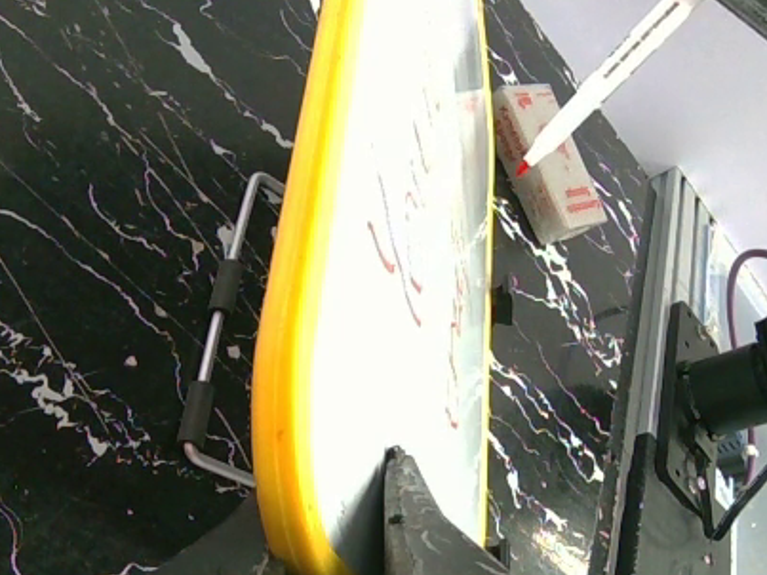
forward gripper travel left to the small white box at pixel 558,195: 13.9 inches
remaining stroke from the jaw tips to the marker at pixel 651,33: 6.6 inches
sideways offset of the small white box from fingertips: 5.8 inches to the right
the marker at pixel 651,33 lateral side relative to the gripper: right
